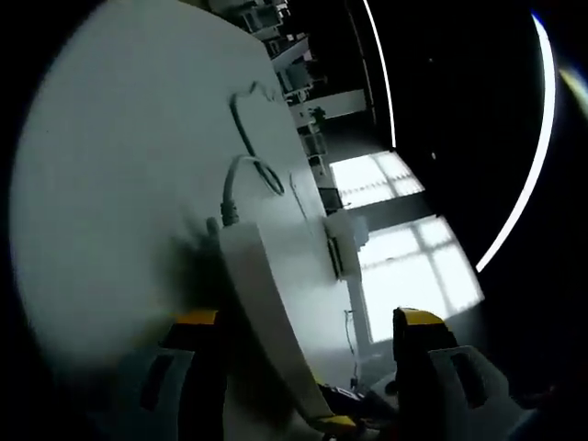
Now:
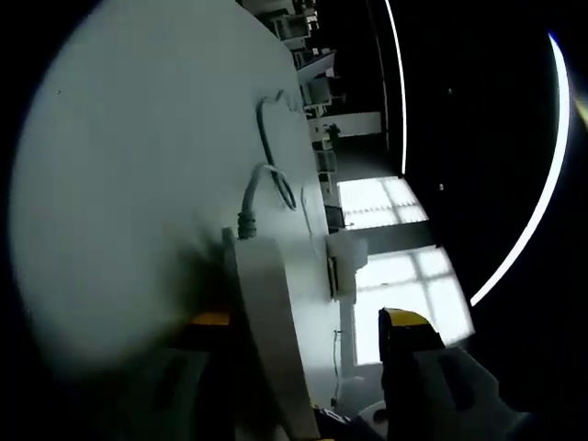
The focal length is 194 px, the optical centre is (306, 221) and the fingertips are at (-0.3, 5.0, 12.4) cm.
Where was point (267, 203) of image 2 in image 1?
[253, 192]
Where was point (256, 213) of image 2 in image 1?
[237, 201]
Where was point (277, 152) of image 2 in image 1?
[257, 143]
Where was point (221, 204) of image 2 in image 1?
[205, 195]
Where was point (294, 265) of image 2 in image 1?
[291, 250]
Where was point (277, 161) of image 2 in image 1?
[258, 151]
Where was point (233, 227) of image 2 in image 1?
[217, 217]
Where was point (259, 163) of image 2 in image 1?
[237, 155]
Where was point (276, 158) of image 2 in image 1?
[256, 148]
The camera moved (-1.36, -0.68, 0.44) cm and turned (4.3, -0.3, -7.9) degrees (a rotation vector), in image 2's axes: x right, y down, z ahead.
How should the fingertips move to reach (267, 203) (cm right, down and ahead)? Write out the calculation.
Same point in image 1: (253, 192)
Lens distortion: small
Corrected for the turn = (253, 192) rotated by (-4.3, 0.3, 7.9) degrees = (258, 200)
Shift in x = 258 - 267 = -9 px, too small to triangulate
Depth ≈ 24.2 cm
Right of the camera = (x - centre x) × depth / focal length = (267 - 306) × 24.2 / 194 = -4.9 cm
Down from the camera = (y - centre y) × depth / focal length = (203 - 221) × 24.2 / 194 = -2.2 cm
Offset = (right, down, depth) - fingertips = (-4.9, -2.2, 24.2) - (-0.3, 5.0, 12.4) = (-4.6, -7.2, 11.8) cm
Would closing now pinch that exact spot? no
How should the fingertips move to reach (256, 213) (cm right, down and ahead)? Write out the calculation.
Same point in image 1: (237, 201)
Lens distortion: too large to triangulate
Depth ≈ 20.3 cm
Right of the camera ≈ -5.4 cm
Down from the camera ≈ -0.8 cm
Offset = (right, down, depth) - fingertips = (-5.4, -0.8, 20.3) - (-0.3, 5.0, 12.4) = (-5.1, -5.8, 7.9) cm
Would closing now pinch that exact spot? no
